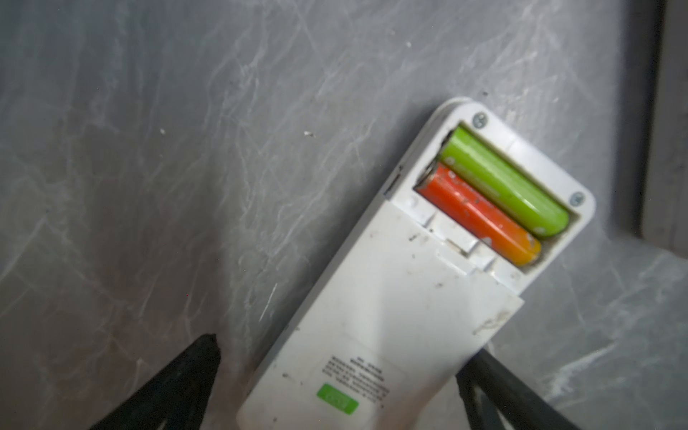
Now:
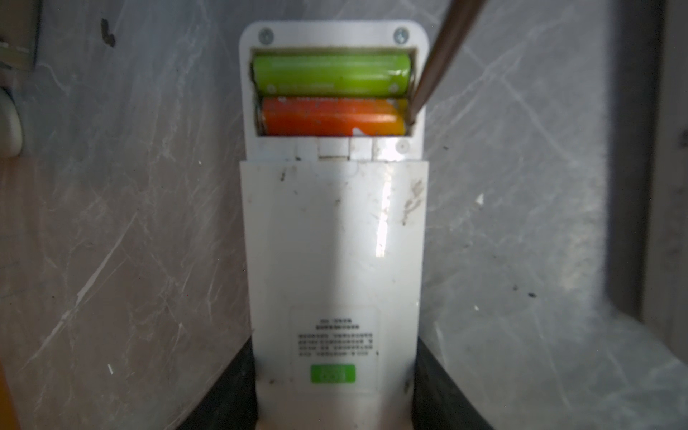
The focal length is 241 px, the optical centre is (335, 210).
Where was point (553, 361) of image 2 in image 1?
[573, 285]
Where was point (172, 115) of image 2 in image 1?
[107, 63]
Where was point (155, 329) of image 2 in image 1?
[94, 379]
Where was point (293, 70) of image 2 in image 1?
moved
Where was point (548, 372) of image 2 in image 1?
[569, 296]
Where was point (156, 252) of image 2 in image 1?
[89, 270]
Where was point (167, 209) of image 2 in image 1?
[106, 204]
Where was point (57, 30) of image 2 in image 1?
out of view
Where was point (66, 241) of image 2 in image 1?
out of view
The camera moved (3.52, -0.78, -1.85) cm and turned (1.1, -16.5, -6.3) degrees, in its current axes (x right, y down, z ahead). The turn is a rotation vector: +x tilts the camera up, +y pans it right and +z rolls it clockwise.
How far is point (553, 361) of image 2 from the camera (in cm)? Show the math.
Same point in image 1: (573, 285)
Lens distortion: small, but non-square pixels can throw off triangulation
Depth by eye ≈ 7.9 cm
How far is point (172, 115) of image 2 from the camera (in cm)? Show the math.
Same point in image 1: (107, 63)
Lens distortion: small, but non-square pixels can throw off triangulation
Depth by eye ≈ 12.0 cm
